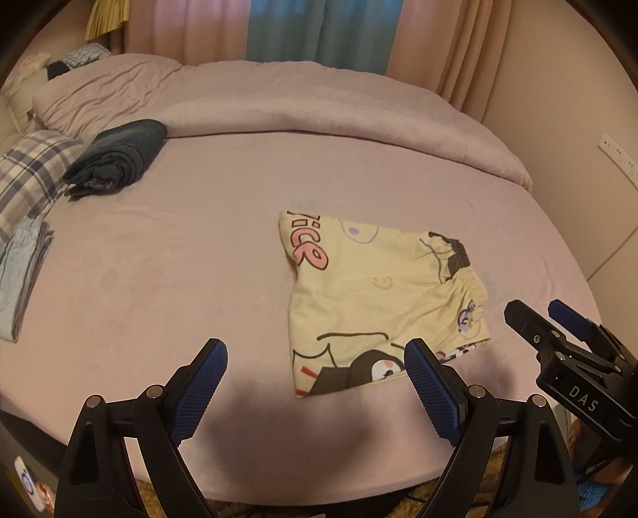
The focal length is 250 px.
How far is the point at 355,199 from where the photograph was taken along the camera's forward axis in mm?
400

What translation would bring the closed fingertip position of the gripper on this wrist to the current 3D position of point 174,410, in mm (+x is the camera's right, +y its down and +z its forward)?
(-47, 10, -71)

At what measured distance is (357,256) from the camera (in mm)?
293

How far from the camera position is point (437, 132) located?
0.553 meters

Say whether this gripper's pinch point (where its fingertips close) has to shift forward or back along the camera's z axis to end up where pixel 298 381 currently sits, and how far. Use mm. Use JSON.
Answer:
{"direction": "forward", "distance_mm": 75}

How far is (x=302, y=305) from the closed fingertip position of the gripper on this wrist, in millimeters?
115

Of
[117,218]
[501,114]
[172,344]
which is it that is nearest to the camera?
[172,344]

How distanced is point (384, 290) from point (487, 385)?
18.3cm

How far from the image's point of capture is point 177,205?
1.112 feet

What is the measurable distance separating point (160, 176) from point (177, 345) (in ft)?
1.174

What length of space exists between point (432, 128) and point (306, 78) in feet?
1.728

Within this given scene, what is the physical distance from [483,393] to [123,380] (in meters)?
0.290

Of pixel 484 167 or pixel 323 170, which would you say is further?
pixel 484 167

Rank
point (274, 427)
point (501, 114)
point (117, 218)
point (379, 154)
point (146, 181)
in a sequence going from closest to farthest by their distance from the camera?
point (274, 427), point (117, 218), point (146, 181), point (379, 154), point (501, 114)

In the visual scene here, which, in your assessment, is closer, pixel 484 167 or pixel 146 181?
pixel 146 181

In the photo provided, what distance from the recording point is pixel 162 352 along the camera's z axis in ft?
0.670

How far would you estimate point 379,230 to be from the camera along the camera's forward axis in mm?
319

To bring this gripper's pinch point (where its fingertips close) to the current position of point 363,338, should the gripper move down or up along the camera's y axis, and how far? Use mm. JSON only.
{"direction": "down", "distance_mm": 33}

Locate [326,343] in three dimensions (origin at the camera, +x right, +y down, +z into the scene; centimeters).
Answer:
(0.7, 6.8, 22.4)

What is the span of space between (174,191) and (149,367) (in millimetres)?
301

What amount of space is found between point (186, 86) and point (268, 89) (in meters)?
0.388

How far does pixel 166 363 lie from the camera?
19.8 centimetres

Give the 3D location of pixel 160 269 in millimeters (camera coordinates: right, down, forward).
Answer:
(-201, -2, 265)

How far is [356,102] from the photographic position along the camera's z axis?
57.1cm

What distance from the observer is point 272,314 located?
0.827ft

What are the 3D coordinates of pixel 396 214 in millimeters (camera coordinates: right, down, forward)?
(130, -95, 389)
